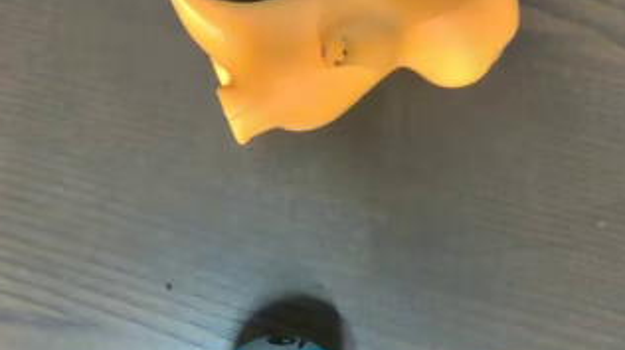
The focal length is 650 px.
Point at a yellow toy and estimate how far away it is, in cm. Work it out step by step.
Position in the image: (420, 14)
Edge pixels: (212, 60), (516, 0)
Apparent size = sqrt((516 - 212)^2 + (60 - 0)^2) = 310 px
Physical size ≈ 13.1 cm
Distance from the camera = focal length * physical size / apparent size = 650 * 13.1 / 310 = 27.5 cm
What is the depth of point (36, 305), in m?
0.308
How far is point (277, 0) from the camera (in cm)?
27.0
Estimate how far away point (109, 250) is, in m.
0.311
